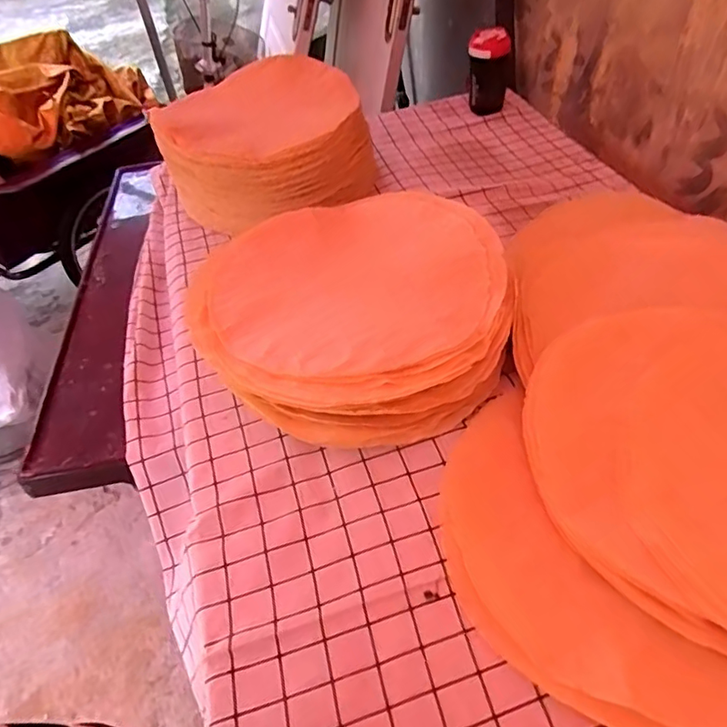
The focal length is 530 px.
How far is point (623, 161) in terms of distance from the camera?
3.562 ft

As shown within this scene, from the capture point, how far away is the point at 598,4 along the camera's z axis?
1.064 m

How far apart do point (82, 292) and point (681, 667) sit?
38.44 inches

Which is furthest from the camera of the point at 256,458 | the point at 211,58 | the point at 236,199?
the point at 211,58

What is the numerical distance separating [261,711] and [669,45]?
1.156m

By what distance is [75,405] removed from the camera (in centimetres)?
75.6

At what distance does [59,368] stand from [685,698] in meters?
0.837

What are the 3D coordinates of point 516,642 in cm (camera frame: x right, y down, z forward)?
(13.7, 24.9, 47.2)

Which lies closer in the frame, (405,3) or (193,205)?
(193,205)

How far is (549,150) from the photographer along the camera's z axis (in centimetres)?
101.9

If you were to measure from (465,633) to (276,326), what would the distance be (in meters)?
0.390

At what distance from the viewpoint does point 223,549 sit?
1.792 ft

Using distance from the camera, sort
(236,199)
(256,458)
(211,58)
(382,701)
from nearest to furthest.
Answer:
1. (382,701)
2. (256,458)
3. (236,199)
4. (211,58)

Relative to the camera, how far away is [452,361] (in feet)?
1.910

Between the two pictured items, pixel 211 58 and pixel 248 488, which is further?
pixel 211 58

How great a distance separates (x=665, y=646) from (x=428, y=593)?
0.205m

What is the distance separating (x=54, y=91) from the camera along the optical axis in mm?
1739

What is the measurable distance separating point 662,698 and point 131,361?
0.735 metres

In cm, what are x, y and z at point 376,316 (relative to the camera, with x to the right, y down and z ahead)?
(1.6, -5.7, 63.8)

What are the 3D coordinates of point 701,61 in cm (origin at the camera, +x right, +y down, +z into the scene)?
(55.6, -49.6, 86.3)

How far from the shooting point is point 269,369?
1.956 ft

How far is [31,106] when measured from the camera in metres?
1.670

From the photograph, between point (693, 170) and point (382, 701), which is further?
point (693, 170)
